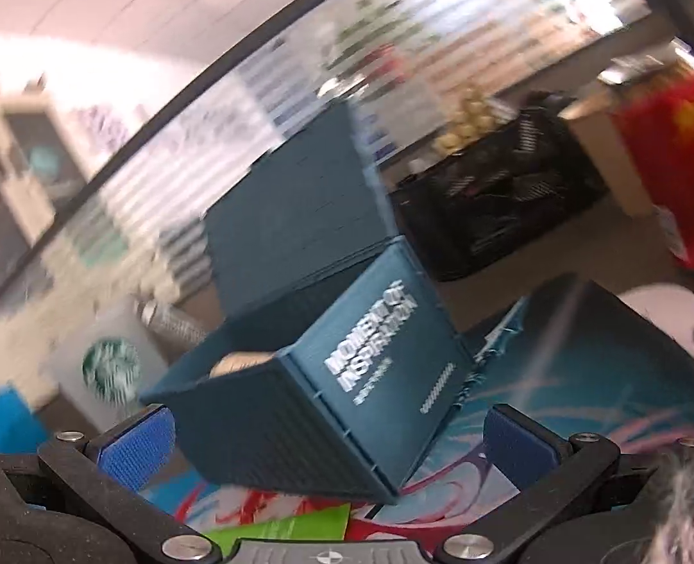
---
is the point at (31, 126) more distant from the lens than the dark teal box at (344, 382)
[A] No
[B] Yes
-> B
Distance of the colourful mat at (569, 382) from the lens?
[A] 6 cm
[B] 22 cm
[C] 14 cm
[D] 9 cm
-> B
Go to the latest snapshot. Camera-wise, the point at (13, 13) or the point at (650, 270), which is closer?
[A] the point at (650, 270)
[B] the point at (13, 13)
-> A
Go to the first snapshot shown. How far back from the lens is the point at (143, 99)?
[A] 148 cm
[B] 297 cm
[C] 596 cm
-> B
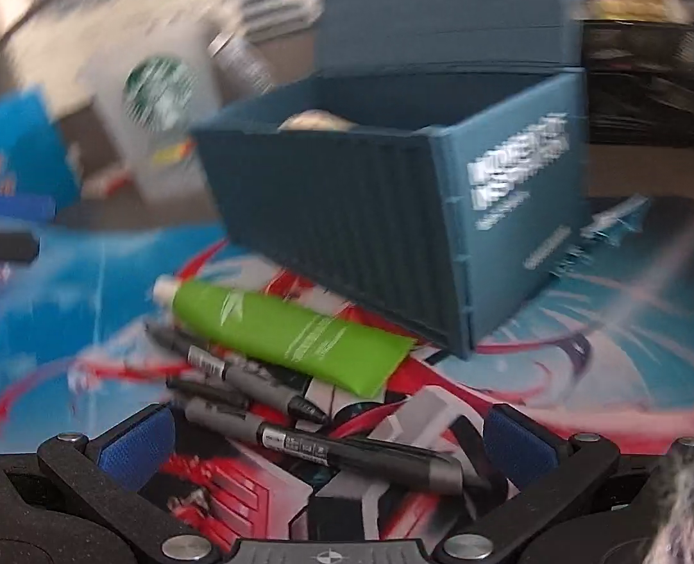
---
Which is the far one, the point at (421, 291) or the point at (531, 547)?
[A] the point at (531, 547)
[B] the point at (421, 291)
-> B
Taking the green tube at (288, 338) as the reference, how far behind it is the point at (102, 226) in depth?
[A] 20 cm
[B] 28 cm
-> B
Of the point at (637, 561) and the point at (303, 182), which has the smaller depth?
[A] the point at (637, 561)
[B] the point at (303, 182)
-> A
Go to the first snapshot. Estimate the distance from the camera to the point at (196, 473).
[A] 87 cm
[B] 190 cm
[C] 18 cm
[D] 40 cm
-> D
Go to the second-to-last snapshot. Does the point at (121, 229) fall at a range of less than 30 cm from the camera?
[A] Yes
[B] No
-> B
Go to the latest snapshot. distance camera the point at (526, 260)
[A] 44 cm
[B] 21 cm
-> B
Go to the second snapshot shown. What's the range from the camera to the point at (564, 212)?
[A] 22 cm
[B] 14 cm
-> A
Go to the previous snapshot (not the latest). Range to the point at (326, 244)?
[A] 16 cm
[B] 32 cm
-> B
